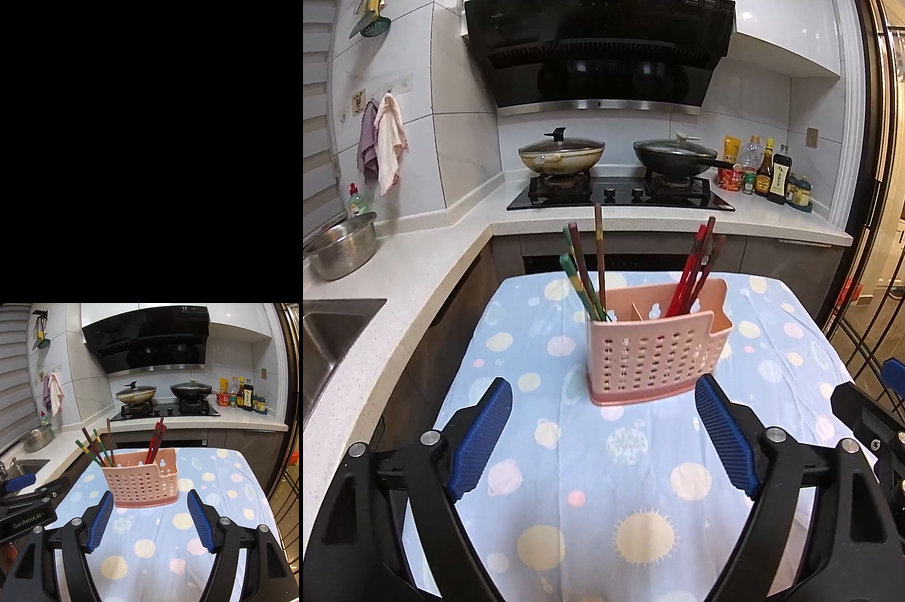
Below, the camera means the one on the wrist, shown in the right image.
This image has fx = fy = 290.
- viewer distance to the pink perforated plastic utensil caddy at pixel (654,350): 313 mm
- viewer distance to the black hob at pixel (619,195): 947 mm
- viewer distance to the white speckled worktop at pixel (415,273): 532 mm
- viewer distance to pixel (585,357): 433 mm
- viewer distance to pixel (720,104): 1026 mm
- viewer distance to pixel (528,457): 299 mm
